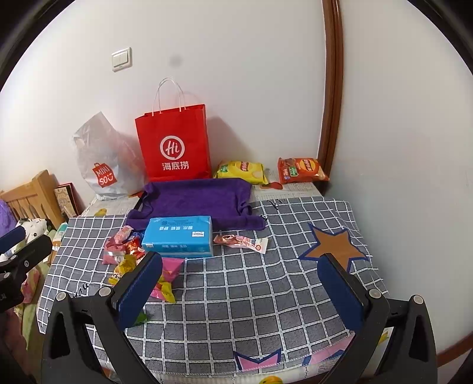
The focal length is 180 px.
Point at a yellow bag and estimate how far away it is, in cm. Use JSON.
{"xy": [252, 172], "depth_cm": 62.9}
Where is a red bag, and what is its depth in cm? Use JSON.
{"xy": [173, 136], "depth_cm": 50.9}
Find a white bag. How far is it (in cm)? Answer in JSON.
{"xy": [111, 167], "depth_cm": 49.0}
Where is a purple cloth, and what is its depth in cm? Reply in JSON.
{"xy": [220, 199], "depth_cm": 55.6}
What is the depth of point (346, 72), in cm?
44.9
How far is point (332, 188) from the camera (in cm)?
69.9
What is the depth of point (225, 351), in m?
0.225
